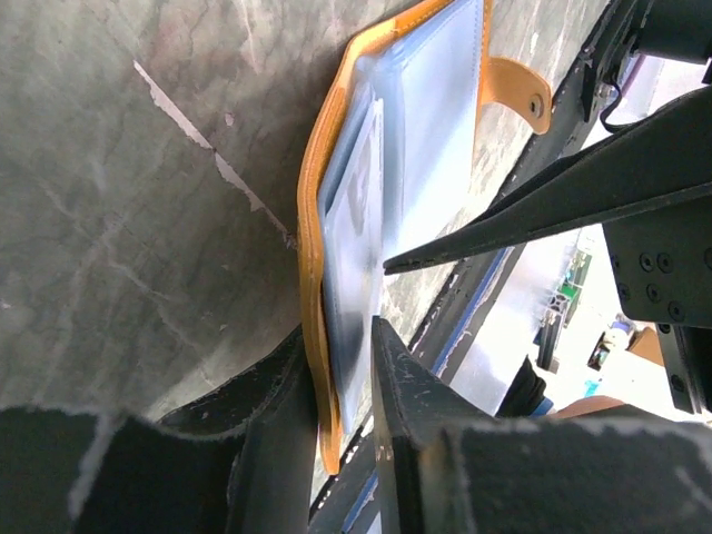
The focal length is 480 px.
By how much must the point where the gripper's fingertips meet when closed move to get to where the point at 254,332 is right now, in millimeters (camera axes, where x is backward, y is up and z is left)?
(-4, -2, 30)

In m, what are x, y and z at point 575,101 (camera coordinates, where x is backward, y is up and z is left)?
(-0.369, 0.129, -0.171)

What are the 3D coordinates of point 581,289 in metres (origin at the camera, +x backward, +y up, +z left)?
(-0.923, -0.044, -0.440)

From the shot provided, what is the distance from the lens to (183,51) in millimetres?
97

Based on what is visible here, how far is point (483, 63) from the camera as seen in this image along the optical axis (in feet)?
0.639

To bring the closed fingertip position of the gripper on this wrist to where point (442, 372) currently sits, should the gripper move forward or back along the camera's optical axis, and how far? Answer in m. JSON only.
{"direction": "forward", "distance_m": 0.199}

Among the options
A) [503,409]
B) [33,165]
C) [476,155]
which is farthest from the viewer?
[503,409]

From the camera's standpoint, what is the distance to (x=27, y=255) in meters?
0.088

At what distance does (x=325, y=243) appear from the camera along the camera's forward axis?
0.359ft

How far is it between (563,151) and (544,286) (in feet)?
0.971

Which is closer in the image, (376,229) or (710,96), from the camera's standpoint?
(710,96)

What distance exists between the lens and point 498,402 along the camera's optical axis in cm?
71.2

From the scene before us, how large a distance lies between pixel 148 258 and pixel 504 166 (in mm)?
237

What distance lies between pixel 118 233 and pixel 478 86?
154 millimetres

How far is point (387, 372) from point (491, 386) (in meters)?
0.529

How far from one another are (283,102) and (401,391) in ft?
0.260

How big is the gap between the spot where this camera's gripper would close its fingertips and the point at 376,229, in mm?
31

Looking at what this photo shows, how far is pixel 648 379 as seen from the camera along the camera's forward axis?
0.980 meters

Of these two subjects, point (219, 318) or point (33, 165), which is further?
point (219, 318)

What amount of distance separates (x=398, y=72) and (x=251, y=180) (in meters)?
0.050

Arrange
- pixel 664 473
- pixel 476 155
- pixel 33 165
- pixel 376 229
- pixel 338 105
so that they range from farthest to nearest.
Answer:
pixel 476 155
pixel 376 229
pixel 338 105
pixel 33 165
pixel 664 473

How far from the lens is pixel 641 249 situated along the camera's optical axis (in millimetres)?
148

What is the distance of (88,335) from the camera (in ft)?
0.344

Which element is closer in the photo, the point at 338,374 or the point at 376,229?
the point at 338,374

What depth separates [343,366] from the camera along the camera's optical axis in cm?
13.0

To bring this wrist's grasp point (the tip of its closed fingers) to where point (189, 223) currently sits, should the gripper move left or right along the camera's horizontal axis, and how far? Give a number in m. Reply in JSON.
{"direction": "left", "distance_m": 0.037}

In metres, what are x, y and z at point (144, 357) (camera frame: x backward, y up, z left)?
(-0.120, -0.023, 0.053)
